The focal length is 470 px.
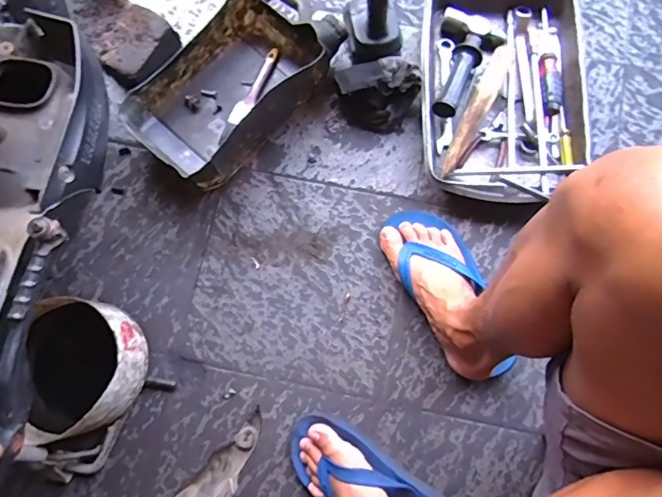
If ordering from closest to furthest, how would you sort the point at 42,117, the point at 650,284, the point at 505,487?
the point at 650,284 → the point at 42,117 → the point at 505,487

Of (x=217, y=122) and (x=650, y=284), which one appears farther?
(x=217, y=122)

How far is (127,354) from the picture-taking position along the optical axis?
2.055ft

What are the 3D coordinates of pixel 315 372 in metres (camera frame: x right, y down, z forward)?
(-0.021, 0.176, 0.673)

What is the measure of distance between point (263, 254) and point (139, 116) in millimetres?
290

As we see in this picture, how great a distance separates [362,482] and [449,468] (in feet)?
0.476

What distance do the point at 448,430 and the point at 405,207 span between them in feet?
1.068

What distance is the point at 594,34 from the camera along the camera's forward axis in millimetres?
743

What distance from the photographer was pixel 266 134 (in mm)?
689

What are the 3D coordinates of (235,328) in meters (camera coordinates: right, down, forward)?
(-0.138, 0.115, 0.688)

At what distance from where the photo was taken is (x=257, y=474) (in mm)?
651

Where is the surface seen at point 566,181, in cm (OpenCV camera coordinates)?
(15.1, -4.3, 29.1)

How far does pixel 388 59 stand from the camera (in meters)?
0.678

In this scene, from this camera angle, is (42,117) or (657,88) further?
(657,88)

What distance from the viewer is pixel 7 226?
15.41 inches

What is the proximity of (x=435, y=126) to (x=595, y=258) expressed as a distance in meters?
0.502

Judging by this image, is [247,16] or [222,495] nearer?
[222,495]

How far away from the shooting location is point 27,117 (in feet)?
1.349

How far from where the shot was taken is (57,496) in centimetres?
65.7

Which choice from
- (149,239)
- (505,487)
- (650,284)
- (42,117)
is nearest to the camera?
(650,284)

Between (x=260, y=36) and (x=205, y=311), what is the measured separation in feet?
1.482

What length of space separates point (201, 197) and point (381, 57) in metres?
0.348

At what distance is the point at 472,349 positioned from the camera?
1.837 ft
